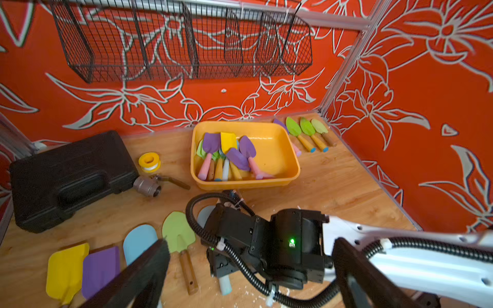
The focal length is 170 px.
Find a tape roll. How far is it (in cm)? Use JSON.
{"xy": [149, 162], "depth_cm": 56.7}
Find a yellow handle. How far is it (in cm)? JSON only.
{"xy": [310, 149], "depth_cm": 72.8}
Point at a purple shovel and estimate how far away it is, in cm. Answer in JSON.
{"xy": [211, 144], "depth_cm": 62.2}
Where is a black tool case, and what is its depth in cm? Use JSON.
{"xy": [59, 180], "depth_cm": 42.2}
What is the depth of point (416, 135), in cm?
63.1
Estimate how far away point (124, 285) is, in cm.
6.5
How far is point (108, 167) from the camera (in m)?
0.465
